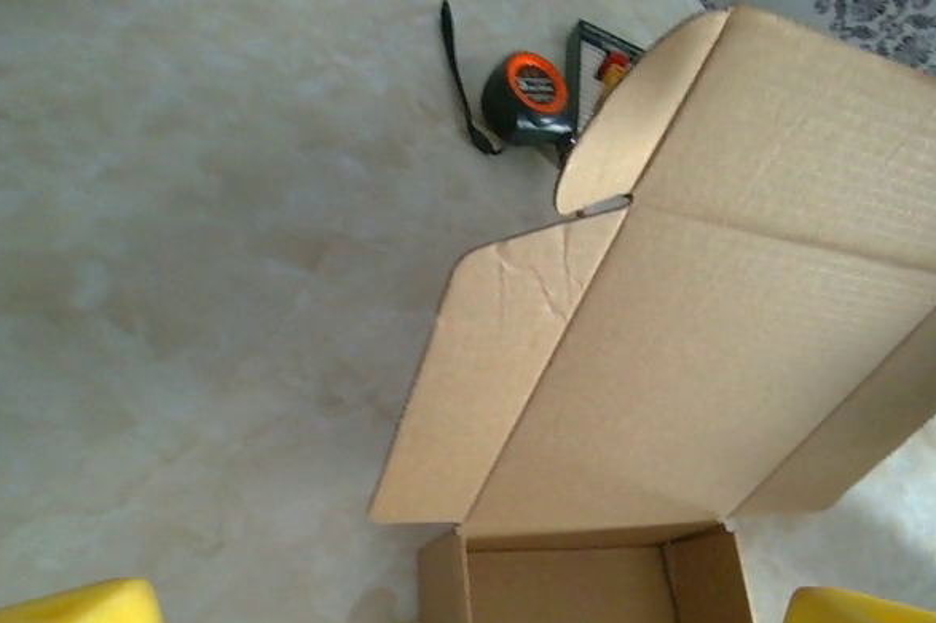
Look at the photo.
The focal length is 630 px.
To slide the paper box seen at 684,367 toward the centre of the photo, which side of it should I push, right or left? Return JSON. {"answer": "right"}
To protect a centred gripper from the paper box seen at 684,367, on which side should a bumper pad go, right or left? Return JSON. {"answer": "right"}
